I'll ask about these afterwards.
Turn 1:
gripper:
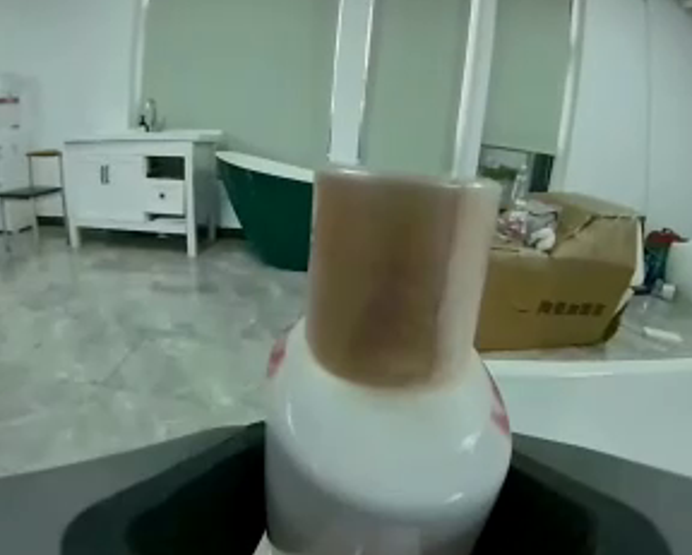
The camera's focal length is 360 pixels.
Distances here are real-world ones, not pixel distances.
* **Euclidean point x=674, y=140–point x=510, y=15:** 1.77 metres
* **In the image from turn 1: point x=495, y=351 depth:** 1.46 metres
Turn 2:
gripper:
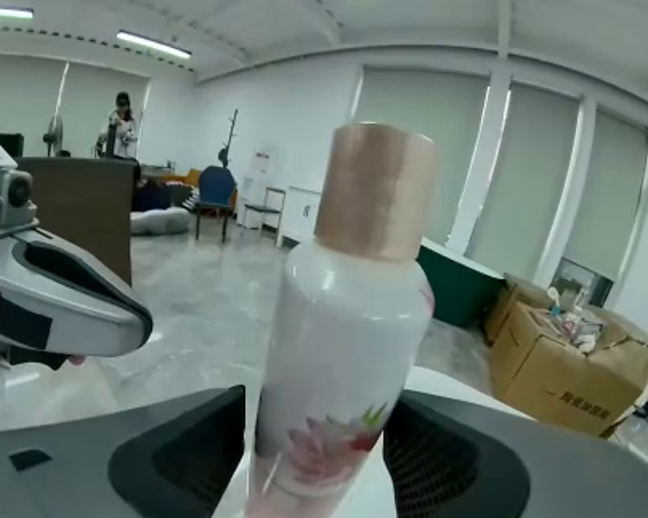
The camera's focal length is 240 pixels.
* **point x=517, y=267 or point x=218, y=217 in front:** point x=517, y=267
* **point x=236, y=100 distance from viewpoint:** 3.66 metres
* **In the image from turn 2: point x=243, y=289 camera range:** 1.63 metres
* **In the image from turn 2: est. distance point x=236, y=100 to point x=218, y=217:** 2.08 metres
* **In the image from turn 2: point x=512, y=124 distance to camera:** 1.93 metres
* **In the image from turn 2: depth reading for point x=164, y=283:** 1.44 metres
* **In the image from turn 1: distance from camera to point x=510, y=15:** 2.15 metres
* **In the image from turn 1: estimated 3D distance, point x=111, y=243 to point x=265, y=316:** 1.54 metres
